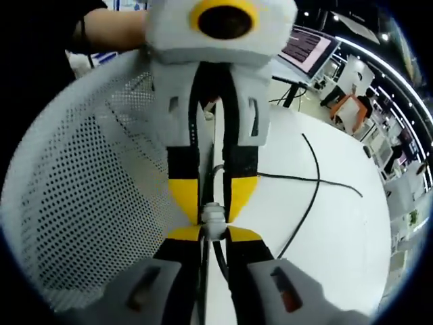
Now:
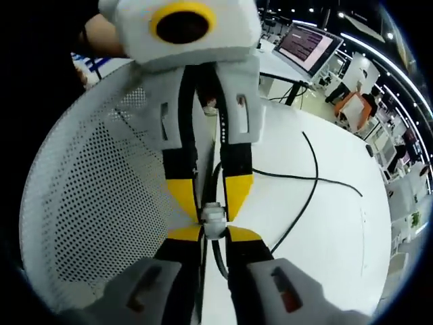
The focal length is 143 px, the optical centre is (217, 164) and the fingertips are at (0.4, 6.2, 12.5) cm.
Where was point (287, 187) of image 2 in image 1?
[289, 188]
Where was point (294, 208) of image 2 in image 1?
[297, 210]
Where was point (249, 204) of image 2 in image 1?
[250, 205]
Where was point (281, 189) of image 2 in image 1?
[283, 190]
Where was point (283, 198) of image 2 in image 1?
[286, 200]
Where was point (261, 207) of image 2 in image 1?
[264, 210]
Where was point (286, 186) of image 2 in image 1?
[287, 187]
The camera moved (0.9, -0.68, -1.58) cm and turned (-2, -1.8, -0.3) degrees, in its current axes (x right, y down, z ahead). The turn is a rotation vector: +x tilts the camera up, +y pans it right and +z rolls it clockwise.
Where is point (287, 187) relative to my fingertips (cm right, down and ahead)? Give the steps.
Match in image 1: (289, 188)
Lens distortion: small
Corrected for the turn = (289, 188) rotated by (2, 1.8, 0.3) degrees = (294, 184)
Disparity in x = 294 - 287 = 7 px, too small to triangulate
Estimated depth ≈ 31.2 cm
Right of the camera ≈ 17.1 cm
Down from the camera ≈ 5.7 cm
Offset = (right, down, depth) - fingertips = (17.1, 5.7, 31.2) - (0.4, 6.2, 12.5) = (16.7, -0.5, 18.7) cm
Would closing now pinch that exact spot? no
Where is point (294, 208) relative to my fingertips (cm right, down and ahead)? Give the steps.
Match in image 1: (297, 210)
Lens distortion: too large to triangulate
Estimated depth ≈ 28.6 cm
Right of the camera ≈ 18.0 cm
Down from the camera ≈ 10.3 cm
Offset = (right, down, depth) - fingertips = (18.0, 10.3, 28.6) - (0.4, 6.2, 12.5) = (17.6, 4.1, 16.1) cm
Would closing now pinch that exact spot? no
